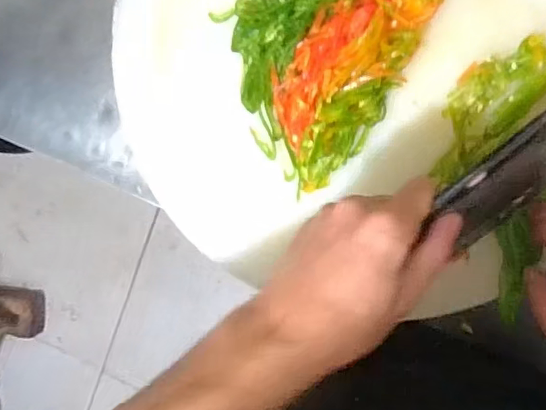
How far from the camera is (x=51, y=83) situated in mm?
587

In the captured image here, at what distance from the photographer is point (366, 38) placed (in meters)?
0.344

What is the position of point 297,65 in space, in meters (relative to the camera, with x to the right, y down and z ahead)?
(0.019, -0.103, 0.366)

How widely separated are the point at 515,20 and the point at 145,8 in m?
0.290

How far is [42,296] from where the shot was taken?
164.2 cm

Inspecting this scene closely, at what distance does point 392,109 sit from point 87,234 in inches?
56.23

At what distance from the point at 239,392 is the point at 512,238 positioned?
20.9 cm

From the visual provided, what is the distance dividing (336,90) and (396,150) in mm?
69

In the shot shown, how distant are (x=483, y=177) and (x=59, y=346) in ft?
5.265

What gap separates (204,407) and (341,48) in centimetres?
23.6

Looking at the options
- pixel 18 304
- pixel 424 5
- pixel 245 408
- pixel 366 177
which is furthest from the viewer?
pixel 18 304

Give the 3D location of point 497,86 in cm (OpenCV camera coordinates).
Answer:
(16.2, -8.5, 34.0)

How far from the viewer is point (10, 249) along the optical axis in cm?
163.1

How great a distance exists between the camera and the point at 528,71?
32.9 centimetres

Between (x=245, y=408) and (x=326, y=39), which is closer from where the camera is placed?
(x=245, y=408)

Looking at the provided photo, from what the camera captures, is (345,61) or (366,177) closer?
(345,61)

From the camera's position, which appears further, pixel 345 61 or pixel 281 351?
pixel 345 61

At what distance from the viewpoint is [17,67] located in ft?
1.932

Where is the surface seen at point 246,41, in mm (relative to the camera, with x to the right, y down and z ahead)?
(-19, -123, 379)

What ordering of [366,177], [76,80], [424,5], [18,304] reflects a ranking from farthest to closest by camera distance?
[18,304], [76,80], [366,177], [424,5]

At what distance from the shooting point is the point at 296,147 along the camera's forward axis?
392 mm

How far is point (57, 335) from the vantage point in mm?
1654

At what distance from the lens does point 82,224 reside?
1.640 metres
